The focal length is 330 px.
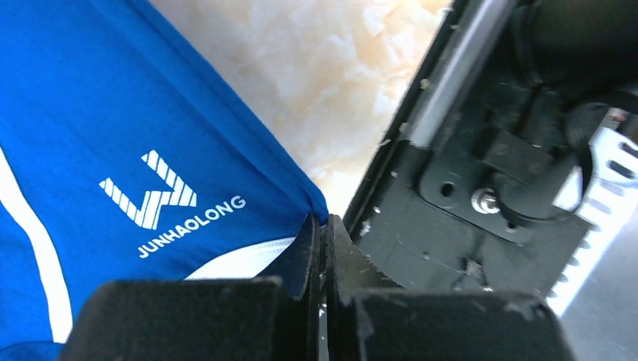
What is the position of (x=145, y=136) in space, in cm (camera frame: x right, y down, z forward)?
(-8.4, -2.1, 15.3)

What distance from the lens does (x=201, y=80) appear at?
0.15 meters

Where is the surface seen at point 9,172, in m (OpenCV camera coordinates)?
(-0.150, -0.004, 0.153)

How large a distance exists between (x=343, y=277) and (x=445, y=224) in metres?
0.11

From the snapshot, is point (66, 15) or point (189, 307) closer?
point (189, 307)

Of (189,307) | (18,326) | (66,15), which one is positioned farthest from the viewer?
(18,326)

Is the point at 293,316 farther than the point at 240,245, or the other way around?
the point at 240,245

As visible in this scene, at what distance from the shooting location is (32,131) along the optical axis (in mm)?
149

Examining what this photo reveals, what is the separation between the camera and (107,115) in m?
0.15

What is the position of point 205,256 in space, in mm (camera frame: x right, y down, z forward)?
(-61, 39, 167)

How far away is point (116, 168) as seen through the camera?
0.507ft

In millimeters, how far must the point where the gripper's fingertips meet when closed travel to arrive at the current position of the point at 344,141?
42

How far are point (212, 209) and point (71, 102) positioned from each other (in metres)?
0.08

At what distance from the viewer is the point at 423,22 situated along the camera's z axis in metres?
0.15

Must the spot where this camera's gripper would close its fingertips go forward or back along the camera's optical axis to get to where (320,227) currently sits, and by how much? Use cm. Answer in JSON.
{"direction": "back", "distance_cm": 2.5}

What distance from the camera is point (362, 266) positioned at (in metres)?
0.09

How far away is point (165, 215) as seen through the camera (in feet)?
0.53

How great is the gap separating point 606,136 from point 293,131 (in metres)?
0.16

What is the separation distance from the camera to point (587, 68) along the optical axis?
0.394ft

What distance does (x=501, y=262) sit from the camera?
0.571 feet

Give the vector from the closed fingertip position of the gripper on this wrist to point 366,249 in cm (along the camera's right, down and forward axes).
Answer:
(2.2, 1.7, 2.4)

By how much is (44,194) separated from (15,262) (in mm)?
40

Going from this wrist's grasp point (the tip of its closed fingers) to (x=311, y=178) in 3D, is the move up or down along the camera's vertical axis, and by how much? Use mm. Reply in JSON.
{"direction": "up", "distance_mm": 20}

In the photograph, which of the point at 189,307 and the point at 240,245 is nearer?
the point at 189,307

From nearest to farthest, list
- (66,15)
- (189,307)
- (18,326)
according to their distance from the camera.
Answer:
(189,307) < (66,15) < (18,326)

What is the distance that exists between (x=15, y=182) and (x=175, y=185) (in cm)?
7.6

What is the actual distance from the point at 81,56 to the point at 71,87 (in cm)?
1.5
